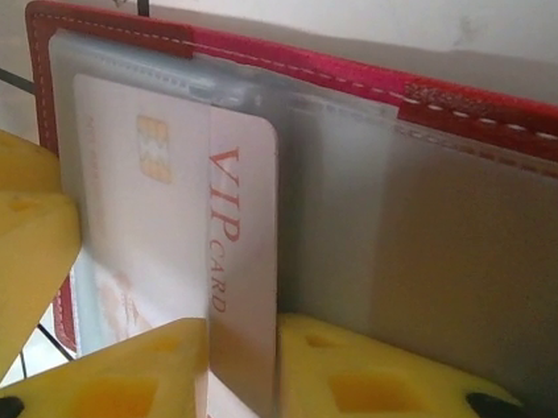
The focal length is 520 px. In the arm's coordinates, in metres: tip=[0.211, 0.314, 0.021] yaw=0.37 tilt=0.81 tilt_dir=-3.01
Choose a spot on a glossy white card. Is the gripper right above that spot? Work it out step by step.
Glossy white card: at (190, 224)
Going straight down, the gripper lands at: (240, 342)
Error right in the image ≈ -0.010 m
Error up in the image ≈ 0.020 m
Image right, in the arm's axes = (cos(yaw), sin(yaw)) = (cos(0.37), sin(0.37)) = (0.932, 0.362)
Image up, in the arm's axes = (-sin(yaw), cos(yaw)) = (-0.362, 0.932)
Move = error right × image right + error up × image up = -0.010 × (0.932, 0.362) + 0.020 × (-0.362, 0.932) = (-0.017, 0.015) m
Goal = tip + move = (0.211, 0.314) + (-0.017, 0.015) = (0.194, 0.329) m
Distance to move = √((-0.017)² + 0.015²) = 0.023 m
Lined up (within 0.02 m)? 0.023 ≥ 0.02, so no
